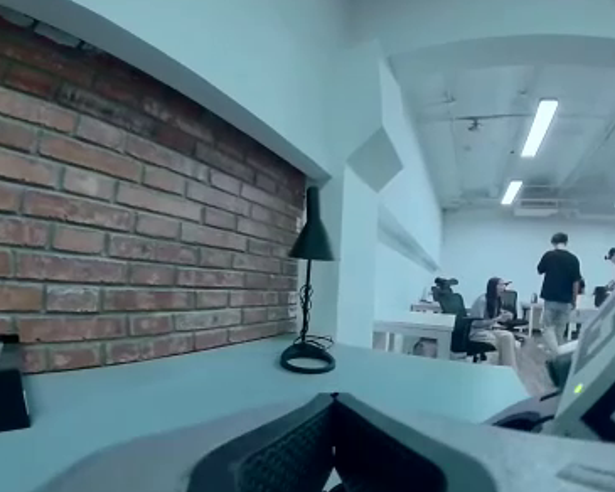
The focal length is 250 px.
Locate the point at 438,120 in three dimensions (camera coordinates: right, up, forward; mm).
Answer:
(1561, 1583, 2739)

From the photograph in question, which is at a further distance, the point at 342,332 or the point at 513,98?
the point at 513,98

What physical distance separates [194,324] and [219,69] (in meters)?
0.665

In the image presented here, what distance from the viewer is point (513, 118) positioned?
93.15 inches

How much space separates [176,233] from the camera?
0.632 m

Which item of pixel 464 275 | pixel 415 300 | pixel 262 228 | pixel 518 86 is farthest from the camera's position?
pixel 464 275

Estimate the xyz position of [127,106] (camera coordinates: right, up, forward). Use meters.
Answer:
(-0.426, 0.330, 0.512)

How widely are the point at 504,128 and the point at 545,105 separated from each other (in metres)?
0.904

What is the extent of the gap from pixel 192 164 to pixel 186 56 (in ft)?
0.896

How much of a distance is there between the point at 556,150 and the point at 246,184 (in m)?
4.458

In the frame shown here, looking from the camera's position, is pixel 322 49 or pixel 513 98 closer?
pixel 322 49

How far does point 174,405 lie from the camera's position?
0.359 m

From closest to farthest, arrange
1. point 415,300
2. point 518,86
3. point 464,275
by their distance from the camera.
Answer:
point 518,86, point 415,300, point 464,275

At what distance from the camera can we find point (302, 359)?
2.162 feet

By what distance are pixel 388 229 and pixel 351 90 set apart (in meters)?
1.299

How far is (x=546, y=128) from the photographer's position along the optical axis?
199.9cm

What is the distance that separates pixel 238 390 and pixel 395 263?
2.283 meters

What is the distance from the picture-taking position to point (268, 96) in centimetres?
73.2

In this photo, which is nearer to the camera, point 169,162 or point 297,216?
point 169,162

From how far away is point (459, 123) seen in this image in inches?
106.81

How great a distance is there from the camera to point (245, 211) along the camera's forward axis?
0.833 m

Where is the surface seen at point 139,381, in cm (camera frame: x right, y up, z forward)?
(-34.0, -25.6, 42.1)

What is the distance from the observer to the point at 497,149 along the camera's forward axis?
3.021 meters
